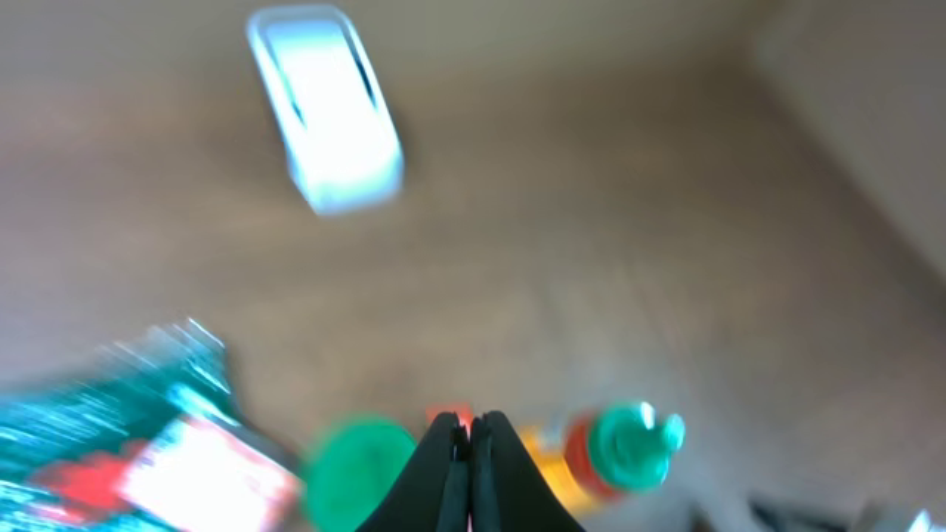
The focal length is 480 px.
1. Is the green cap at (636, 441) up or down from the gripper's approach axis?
down
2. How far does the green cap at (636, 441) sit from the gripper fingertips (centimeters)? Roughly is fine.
16
